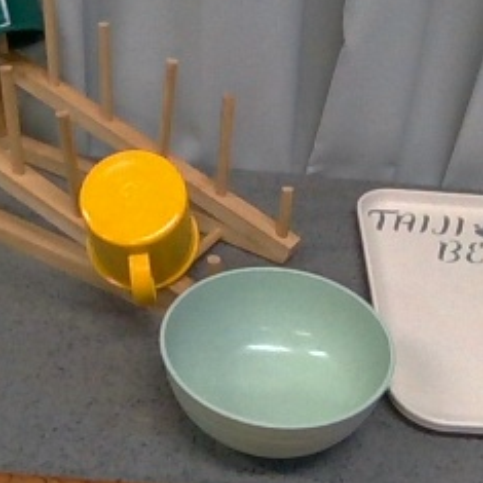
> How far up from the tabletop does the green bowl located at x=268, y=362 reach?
Approx. 5.6 cm.
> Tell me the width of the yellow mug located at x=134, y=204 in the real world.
Approx. 6.6 cm.
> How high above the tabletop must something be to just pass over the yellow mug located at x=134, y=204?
Approx. 11.5 cm.
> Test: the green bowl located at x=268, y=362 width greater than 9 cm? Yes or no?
Yes.
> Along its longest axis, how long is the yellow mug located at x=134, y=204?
Approx. 9.5 cm.
